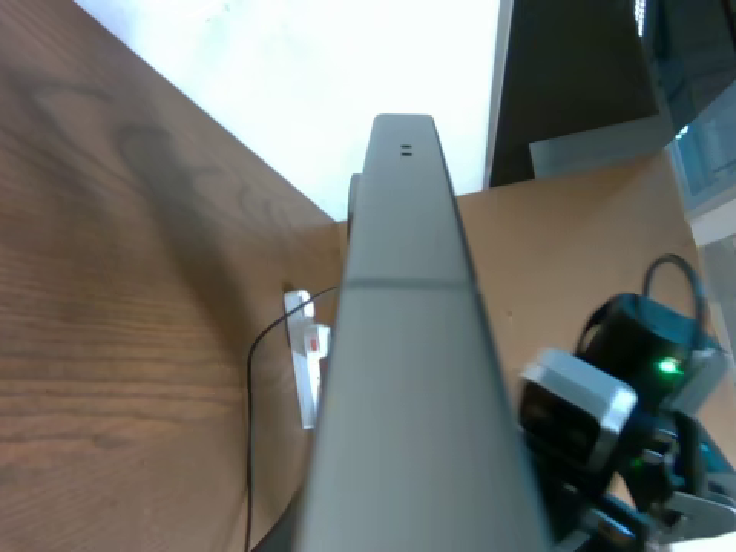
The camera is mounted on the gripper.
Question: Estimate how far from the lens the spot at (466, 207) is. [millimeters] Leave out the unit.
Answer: 1138

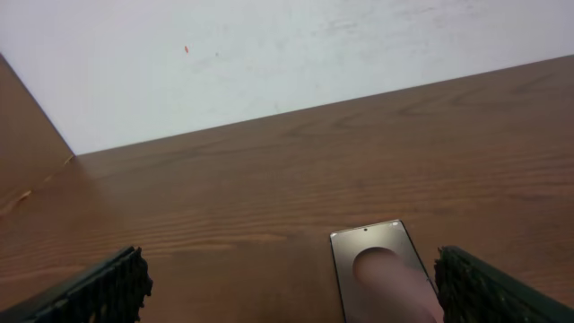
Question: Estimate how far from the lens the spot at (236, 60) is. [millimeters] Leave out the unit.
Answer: 560

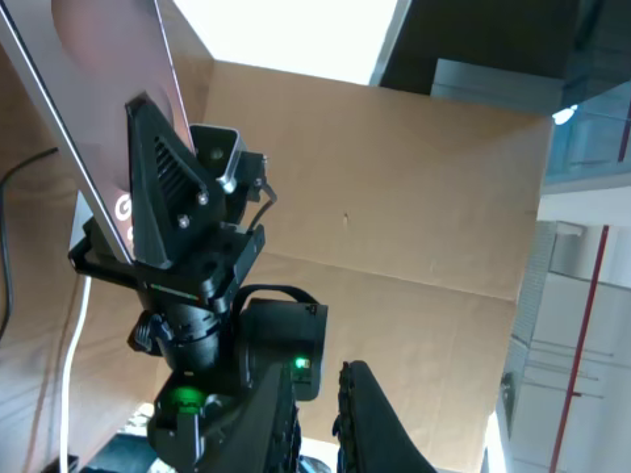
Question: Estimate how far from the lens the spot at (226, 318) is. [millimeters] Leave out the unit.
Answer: 299

